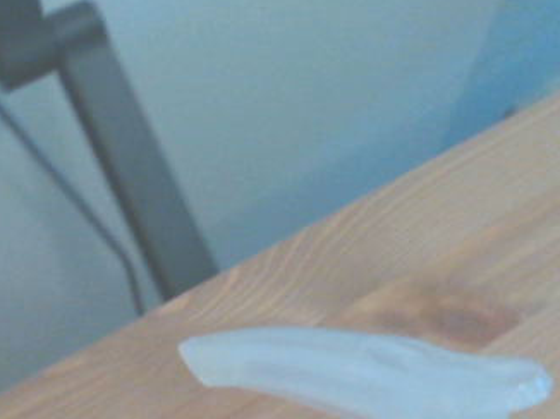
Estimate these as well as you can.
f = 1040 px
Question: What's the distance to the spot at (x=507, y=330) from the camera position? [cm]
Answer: 47.4 cm.

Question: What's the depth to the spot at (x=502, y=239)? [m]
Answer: 0.523 m.

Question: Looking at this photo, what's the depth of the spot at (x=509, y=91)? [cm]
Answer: 150.0 cm.

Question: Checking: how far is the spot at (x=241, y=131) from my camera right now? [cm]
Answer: 119.7 cm.

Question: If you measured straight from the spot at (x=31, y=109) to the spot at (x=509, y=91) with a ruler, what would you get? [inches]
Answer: 30.3 in.

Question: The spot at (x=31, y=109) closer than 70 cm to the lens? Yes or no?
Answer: No.

